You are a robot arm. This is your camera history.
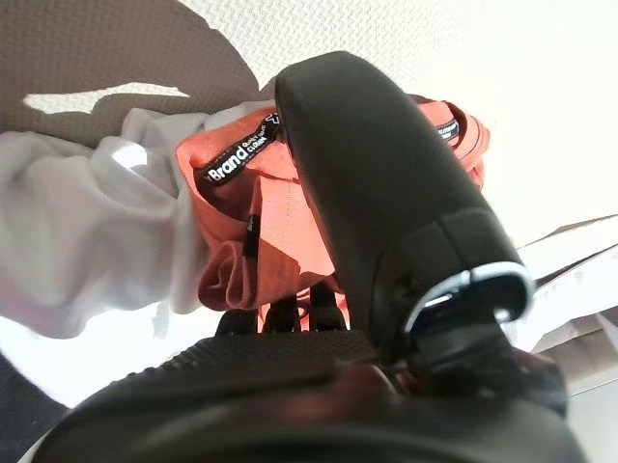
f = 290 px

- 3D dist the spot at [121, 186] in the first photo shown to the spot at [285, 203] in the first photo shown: 0.068 meters
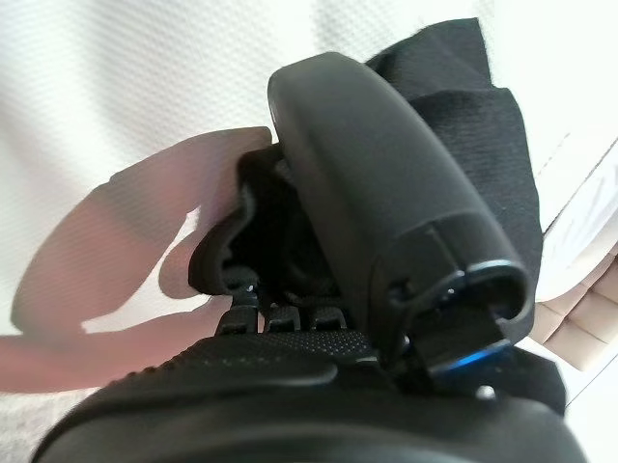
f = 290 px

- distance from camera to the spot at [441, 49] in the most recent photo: 0.133 meters
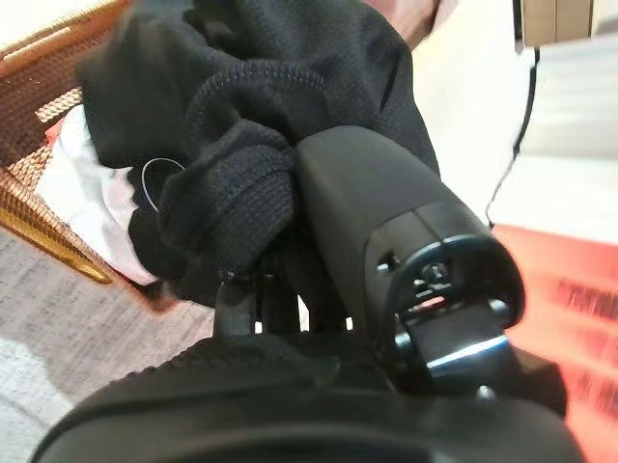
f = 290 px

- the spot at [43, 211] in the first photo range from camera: 0.114 meters
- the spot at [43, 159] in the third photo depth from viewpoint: 0.418 meters
